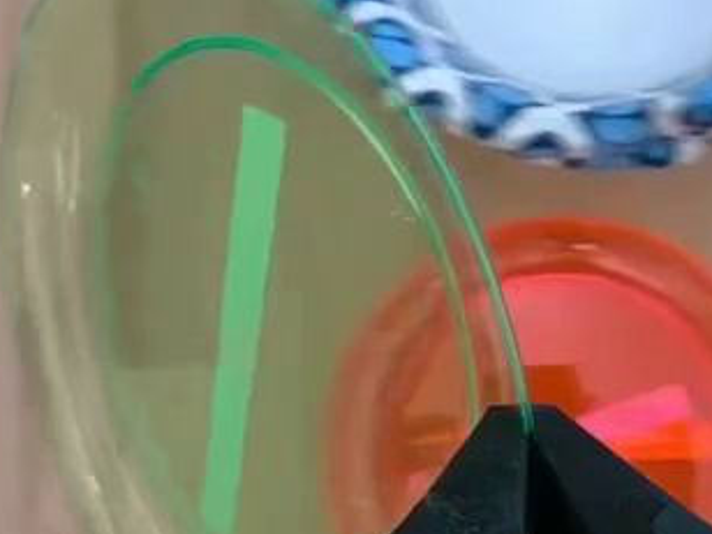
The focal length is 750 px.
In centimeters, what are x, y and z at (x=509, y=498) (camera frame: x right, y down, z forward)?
(1.5, 2.3, 7.3)

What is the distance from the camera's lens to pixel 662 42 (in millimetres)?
240

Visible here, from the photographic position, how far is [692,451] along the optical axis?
0.23 m

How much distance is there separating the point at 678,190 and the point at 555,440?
0.24 metres

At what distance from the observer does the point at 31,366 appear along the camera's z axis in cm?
35.0

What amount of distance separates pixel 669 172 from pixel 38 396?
288 millimetres

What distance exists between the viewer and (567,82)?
0.24 m

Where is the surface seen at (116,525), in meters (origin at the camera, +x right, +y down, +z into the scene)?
(-0.099, 0.109, 0.327)

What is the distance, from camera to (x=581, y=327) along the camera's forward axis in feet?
0.83

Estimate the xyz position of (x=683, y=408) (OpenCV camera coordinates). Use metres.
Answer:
(0.109, 0.047, 0.237)

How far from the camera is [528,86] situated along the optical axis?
238mm

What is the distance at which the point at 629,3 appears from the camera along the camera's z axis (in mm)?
249

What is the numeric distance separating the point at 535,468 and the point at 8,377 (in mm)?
321

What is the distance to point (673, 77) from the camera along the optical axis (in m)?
0.23

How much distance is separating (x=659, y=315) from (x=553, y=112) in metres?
0.09

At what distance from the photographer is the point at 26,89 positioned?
0.37m

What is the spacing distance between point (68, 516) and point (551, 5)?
0.933 feet
